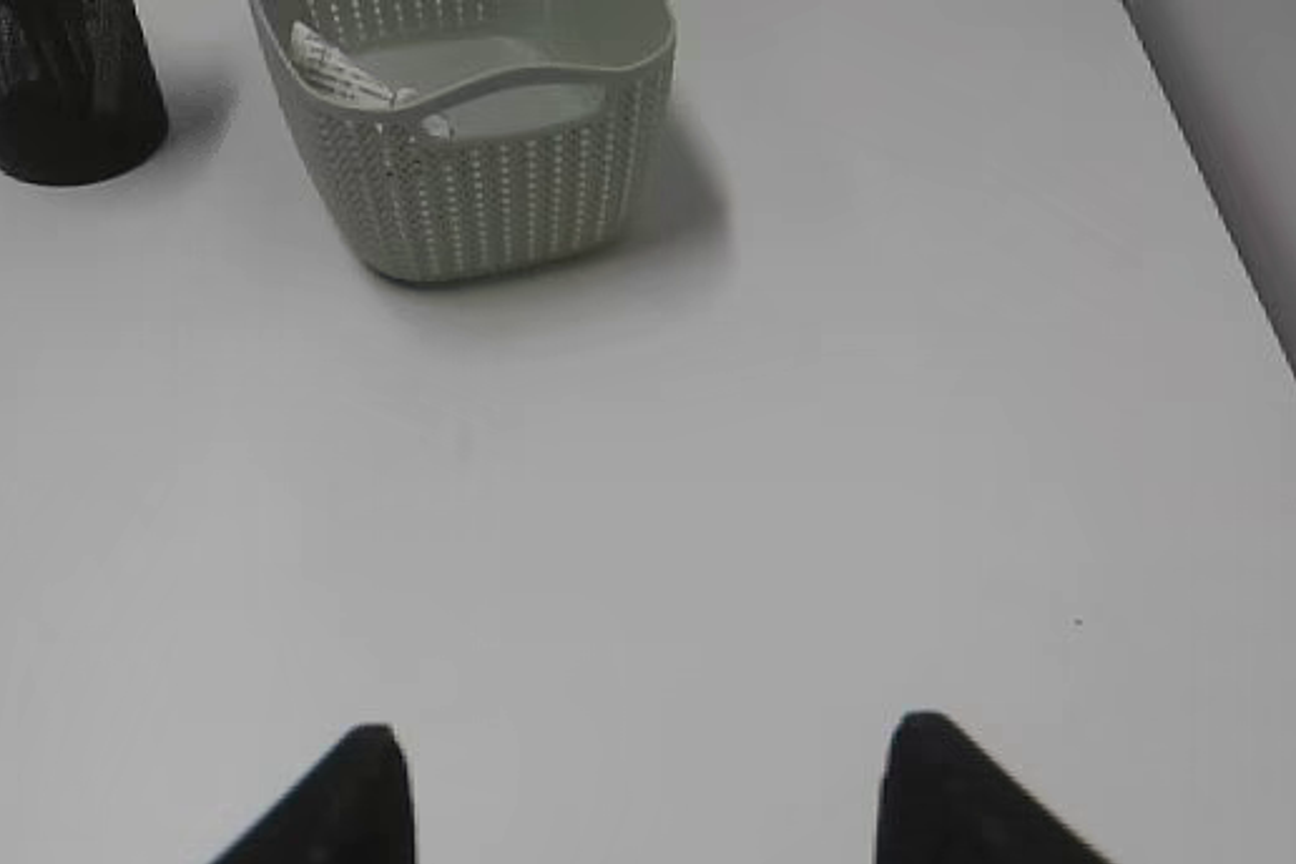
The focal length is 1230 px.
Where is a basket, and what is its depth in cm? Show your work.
Pixel: (475, 124)
Endpoints: (295, 143), (651, 143)
Span in the image = 651 - 295 = 356 px
True span: about 13.4 cm
Depth = focal length * true span / span in the image = 1230 * 13.4 / 356 = 46.3 cm
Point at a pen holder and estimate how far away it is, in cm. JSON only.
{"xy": [46, 86], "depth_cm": 50.3}
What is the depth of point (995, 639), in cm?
40.2
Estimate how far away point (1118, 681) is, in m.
0.393
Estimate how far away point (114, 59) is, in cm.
51.2
